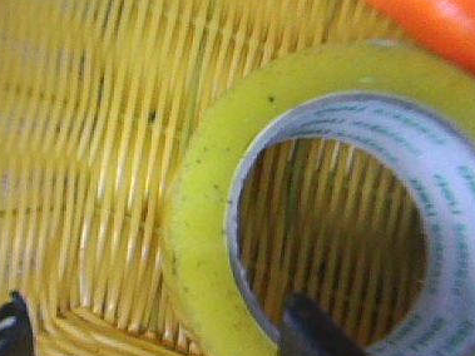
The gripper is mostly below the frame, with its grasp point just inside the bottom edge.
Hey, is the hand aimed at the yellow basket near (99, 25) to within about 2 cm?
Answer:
nope
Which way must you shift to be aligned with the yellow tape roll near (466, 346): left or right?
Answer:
Right, judging by the image.
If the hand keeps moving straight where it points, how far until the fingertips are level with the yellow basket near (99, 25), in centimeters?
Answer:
The yellow basket near (99, 25) is 13.6 cm ahead.
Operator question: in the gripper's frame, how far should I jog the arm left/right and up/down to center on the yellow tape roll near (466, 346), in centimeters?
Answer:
You'd move 9.0 cm to the right and 3.6 cm down.
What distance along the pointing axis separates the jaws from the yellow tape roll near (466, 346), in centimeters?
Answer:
The yellow tape roll near (466, 346): 4.8 cm.
